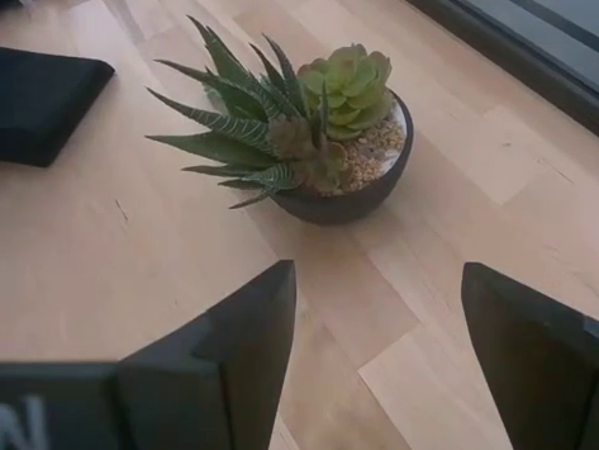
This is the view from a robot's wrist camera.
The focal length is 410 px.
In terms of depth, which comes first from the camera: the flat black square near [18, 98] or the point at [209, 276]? the point at [209, 276]
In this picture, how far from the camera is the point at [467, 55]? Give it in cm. around 33 centimetres
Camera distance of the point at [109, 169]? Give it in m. around 0.33 metres
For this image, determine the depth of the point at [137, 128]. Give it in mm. around 347 millimetres
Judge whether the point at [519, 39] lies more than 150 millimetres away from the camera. yep
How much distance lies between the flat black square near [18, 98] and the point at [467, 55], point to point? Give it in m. around 0.37 metres
